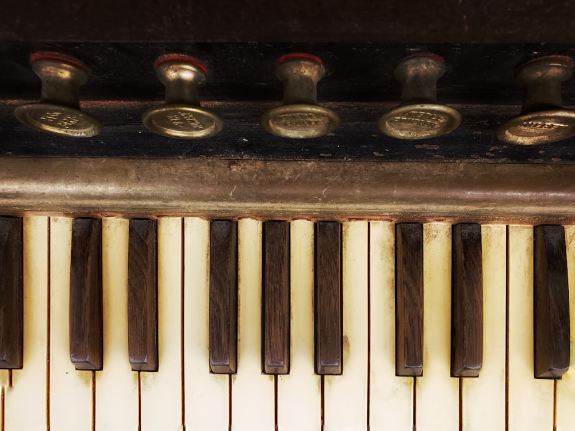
1. Assess if the round engraved plate near column 58, row 120 is at a larger distance from the camera than the dark wooden key near column 551, row 303.
A) Yes B) No
B)
2. Assess if the red felt washer on knob near column 58, row 58 is at a larger distance from the camera than the point at column 334, row 348.
A) Yes B) No
B)
3. Assess if the point at column 372, row 283 is at a larger distance from the camera than the point at column 571, row 47.
A) No B) Yes
B)
4. How far is it from the red felt washer on knob near column 58, row 58 over to the dark wooden key near column 551, row 303?
A) 55.3 centimeters B) 15.3 centimeters C) 8.0 centimeters D) 29.1 centimeters
D)
5. Tell me the distance from the viewpoint to the point at column 201, row 27.
A) 39.9 centimeters B) 22.7 centimeters
B)
6. For the log: distance between the point at column 571, row 47 and the round engraved plate near column 58, row 120?
A) 36.5 centimeters B) 21.6 centimeters
B)
